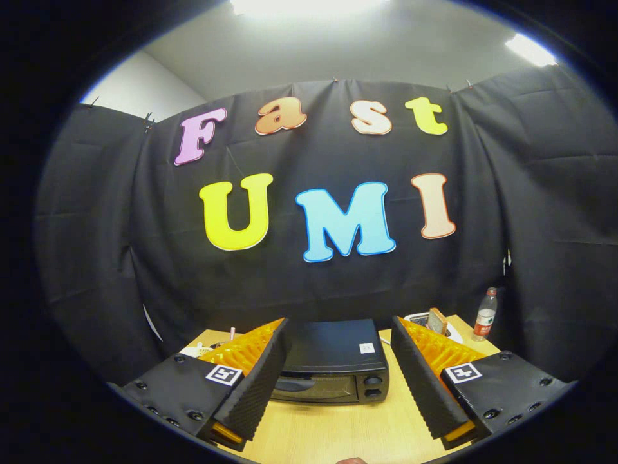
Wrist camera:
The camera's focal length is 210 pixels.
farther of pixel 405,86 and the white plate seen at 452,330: pixel 405,86
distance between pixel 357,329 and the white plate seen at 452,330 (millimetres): 224
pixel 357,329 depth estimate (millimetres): 416
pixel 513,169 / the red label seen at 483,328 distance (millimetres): 728
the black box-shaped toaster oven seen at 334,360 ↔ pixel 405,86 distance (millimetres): 1336
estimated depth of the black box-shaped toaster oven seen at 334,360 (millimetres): 307
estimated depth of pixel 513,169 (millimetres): 484
